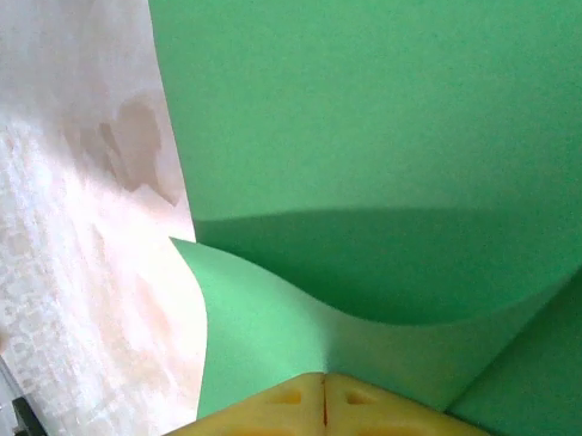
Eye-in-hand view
How far away from the viewer does the surface at (118, 112) sit? Give it in mm. Return JSON.
Answer:
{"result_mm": 137}
If I'm looking through this camera, how far away is the surface at (393, 161)? Give it in mm. Return JSON.
Answer:
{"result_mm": 69}
Relative to the surface at (454, 231), how far back does the surface at (11, 293) sit? Give it in mm. Return JSON.
Answer:
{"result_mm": 306}
Which is at less depth: the surface at (277, 97) or the surface at (10, 204)? Return JSON.
Answer:
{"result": "surface at (277, 97)"}
Please verify whether the lens is less than 400 mm from the surface at (108, 153). Return JSON.
Answer:
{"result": true}
What's the spatial distance between the surface at (10, 204) and the surface at (454, 231)? Give it in mm. Return JSON.
Answer:
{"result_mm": 292}
